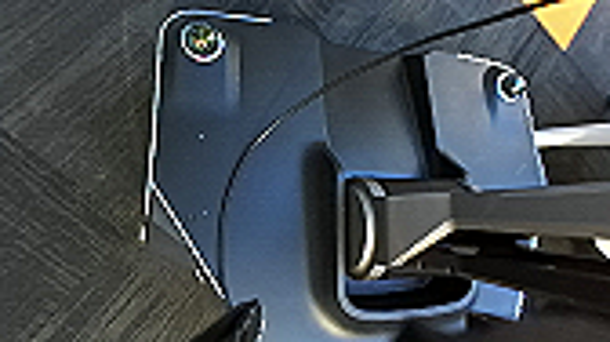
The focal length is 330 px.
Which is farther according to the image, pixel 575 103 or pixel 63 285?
pixel 575 103

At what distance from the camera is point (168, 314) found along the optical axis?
0.638m

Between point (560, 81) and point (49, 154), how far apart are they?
154.6 centimetres

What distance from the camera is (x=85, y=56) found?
1.970 ft

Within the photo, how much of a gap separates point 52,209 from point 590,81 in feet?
5.668

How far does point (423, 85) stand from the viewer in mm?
538

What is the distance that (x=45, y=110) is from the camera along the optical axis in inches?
22.58

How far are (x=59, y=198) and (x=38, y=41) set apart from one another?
0.281m

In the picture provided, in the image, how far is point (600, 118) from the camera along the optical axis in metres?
1.235

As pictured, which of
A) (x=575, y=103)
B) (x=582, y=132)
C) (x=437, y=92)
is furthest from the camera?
(x=575, y=103)

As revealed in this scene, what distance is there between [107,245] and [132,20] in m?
0.437

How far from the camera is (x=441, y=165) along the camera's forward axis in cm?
52.5

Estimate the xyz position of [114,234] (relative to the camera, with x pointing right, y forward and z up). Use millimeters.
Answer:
(-350, 609, -103)

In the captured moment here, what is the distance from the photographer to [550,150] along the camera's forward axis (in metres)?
1.183

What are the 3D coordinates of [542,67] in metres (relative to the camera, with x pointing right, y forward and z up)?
(0.859, 1.147, 0.400)

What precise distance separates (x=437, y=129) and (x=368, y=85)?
133mm

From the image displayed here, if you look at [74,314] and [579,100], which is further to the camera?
[579,100]

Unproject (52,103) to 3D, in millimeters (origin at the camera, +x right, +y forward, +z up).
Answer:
(-444, 578, 136)

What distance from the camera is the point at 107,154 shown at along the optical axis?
0.607 meters

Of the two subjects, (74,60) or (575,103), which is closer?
(74,60)

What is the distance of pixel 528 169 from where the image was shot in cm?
56.9

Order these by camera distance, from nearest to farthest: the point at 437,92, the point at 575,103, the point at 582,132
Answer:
the point at 437,92 → the point at 582,132 → the point at 575,103

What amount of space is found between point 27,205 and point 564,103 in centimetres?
159.0
